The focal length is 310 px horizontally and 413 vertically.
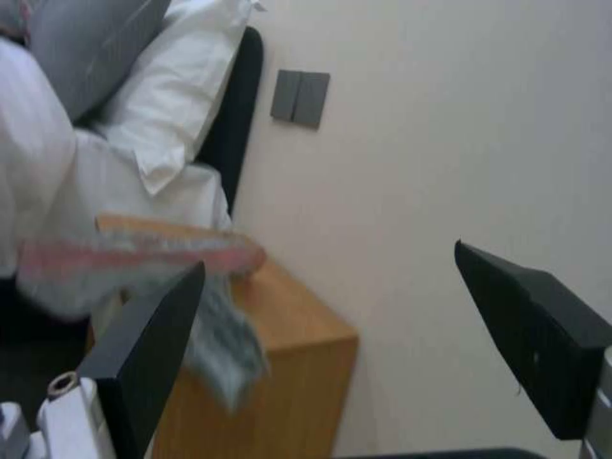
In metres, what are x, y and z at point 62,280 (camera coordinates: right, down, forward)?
(-0.247, 0.037, 0.310)

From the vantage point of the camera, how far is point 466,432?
0.407 m

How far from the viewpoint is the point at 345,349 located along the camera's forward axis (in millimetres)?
512

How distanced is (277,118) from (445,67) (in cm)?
40.0

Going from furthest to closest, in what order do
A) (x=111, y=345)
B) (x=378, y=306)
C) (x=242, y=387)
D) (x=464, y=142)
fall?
(x=378, y=306) → (x=464, y=142) → (x=242, y=387) → (x=111, y=345)

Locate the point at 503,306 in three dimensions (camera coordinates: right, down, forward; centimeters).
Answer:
(6.3, 1.8, 9.9)

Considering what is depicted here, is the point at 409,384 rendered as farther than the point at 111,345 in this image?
Yes

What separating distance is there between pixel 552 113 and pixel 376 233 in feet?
0.864

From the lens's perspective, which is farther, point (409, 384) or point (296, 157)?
point (296, 157)

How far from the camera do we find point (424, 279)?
46.4cm

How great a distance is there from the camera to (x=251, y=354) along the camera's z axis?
0.309m

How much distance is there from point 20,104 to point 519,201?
0.721 m

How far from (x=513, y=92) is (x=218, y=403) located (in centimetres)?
47.1

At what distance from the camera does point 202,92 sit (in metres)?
0.753

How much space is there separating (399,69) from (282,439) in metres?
0.483

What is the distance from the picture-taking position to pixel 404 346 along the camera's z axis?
0.480m

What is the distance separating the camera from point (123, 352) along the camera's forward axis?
0.250 feet

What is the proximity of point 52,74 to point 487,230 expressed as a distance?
33.26 inches

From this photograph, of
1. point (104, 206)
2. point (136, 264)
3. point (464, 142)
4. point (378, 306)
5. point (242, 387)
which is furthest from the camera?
point (104, 206)

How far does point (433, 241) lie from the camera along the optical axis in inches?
18.07

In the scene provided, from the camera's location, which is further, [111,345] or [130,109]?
[130,109]

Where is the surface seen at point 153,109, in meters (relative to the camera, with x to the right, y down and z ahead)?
(-0.356, -0.212, 0.715)

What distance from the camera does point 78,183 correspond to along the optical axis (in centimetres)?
60.4
